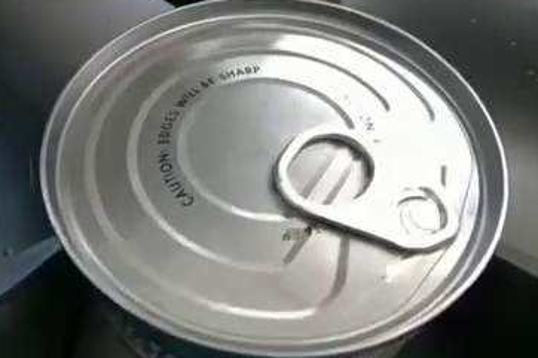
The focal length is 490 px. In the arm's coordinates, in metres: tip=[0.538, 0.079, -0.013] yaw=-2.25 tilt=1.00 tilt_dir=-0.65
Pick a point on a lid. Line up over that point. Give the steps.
Lid: pixel (240, 73)
Spot straight below the gripper: (276, 255)
Offset right in the image ≈ -0.008 m
Offset up in the image ≈ 0.026 m
Image right, in the arm's axes = (cos(yaw), sin(yaw)) = (cos(-2.25), sin(-2.25)) = (-0.628, -0.778)
Image up, in the arm's axes = (-sin(yaw), cos(yaw)) = (0.778, -0.628)
Move = offset right × image right + offset up × image up = -0.008 × (-0.628, -0.778) + 0.026 × (0.778, -0.628) = (0.025, -0.010) m
New position = tip + move = (0.538, 0.079) + (0.025, -0.010) = (0.563, 0.069) m
Distance to move = √(0.025² + (-0.010)²) = 0.027 m
Lined up already (within 0.02 m)? 0.027 ≥ 0.02, so no
